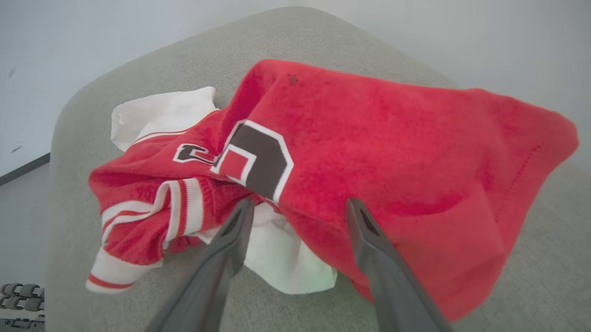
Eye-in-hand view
i need the depth for the spot at x=82, y=17
(in mm) -> 630 mm
i need the depth for the spot at x=85, y=142
(in mm) -> 271 mm
i need the depth for the spot at x=192, y=210
(in mm) -> 140 mm
i need the depth for the spot at x=248, y=304
(in mm) -> 158 mm
i need the depth for the spot at x=107, y=234
(in mm) -> 138 mm
